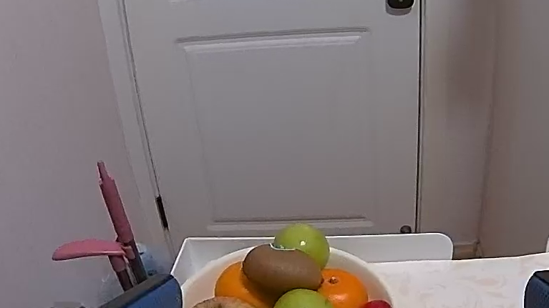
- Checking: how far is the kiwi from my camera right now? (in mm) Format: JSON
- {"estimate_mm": 406}
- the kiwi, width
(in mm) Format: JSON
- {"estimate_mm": 36}
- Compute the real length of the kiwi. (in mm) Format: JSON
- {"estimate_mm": 63}
